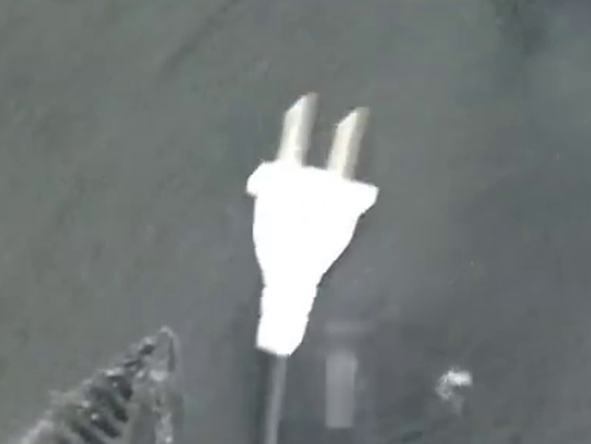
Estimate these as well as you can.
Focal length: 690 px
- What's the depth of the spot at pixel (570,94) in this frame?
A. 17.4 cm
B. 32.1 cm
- A
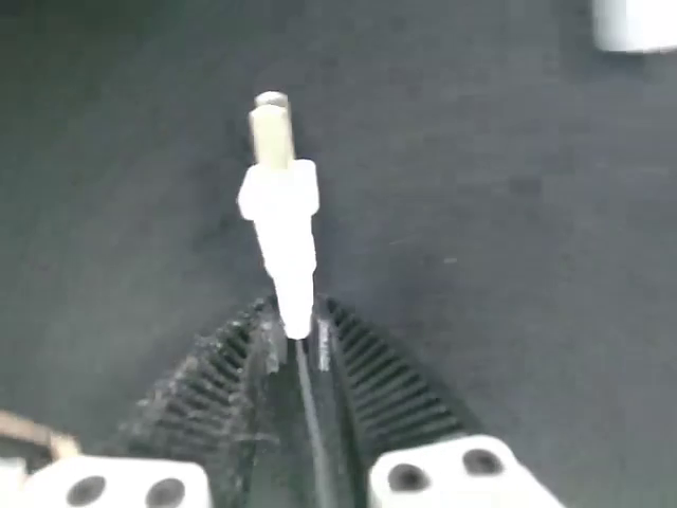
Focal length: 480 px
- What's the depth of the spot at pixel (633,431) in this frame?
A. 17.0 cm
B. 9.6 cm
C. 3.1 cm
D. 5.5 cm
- A
